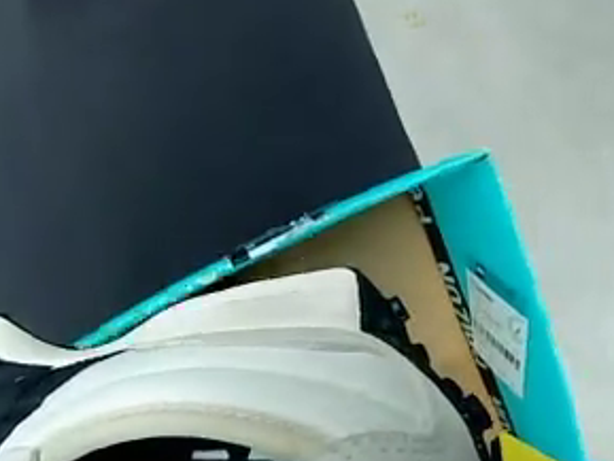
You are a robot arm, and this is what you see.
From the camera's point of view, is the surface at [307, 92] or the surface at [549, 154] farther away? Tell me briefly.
The surface at [549, 154].
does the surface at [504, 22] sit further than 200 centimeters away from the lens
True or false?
False.
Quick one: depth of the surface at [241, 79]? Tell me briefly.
The surface at [241, 79] sits about 39.1 centimeters away.
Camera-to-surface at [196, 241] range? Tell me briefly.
I'd say 38.4 centimeters.
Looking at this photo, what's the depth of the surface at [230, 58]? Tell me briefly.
It's about 38.9 centimeters away.
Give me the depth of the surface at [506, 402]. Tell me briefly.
Its depth is about 37.2 centimeters.
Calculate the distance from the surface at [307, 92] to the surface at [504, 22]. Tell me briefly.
I'd say 118.8 centimeters.
